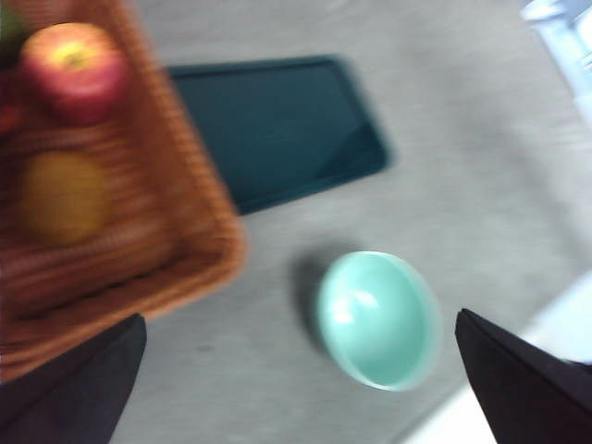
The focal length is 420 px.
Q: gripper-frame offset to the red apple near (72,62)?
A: 16.8 centimetres to the left, 7.3 centimetres up, 22.3 centimetres forward
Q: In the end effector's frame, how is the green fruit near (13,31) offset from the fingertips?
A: 21.6 centimetres to the left, 9.5 centimetres up, 23.5 centimetres forward
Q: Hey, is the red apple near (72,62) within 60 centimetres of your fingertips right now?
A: yes
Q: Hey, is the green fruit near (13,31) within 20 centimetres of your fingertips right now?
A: no
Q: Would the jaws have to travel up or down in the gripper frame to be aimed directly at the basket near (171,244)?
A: down
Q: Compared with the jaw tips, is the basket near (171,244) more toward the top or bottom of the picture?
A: top
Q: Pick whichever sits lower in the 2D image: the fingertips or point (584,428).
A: point (584,428)
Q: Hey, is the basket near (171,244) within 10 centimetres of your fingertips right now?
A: no
